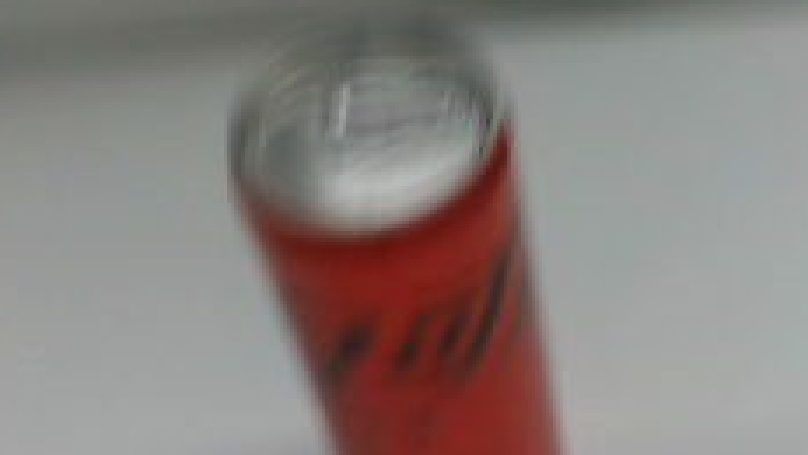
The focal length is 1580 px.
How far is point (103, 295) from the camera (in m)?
0.482
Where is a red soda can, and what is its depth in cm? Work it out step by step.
Pixel: (369, 131)
Opposite edges: (296, 330), (528, 278)
Size in pixels = √((528 − 296)² + (330 − 278)²) = 238 px
Actual size ≈ 4.9 cm
Distance from the camera = focal length × actual size ÷ size in pixels = 1580 × 4.9 ÷ 238 = 32.5 cm
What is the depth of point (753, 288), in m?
0.455
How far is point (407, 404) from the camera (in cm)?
33.5
